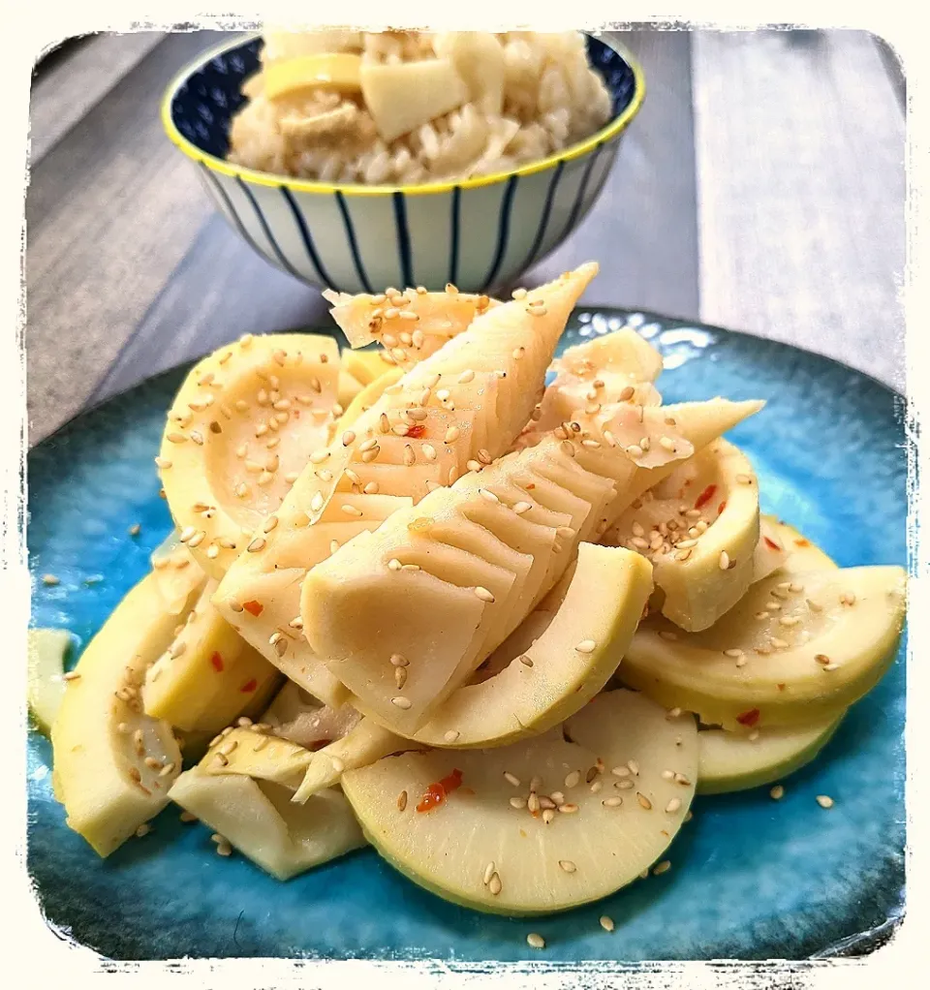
- I'd like to know which is nearer the camera: the pale yellow vegetable slice at (436,575) or the striped ceramic bowl at (395,215).
= pale yellow vegetable slice
- Report the depth value at the blue ceramic plate at (380,910). Report lengths in centimeters. Number only.
= 25.4
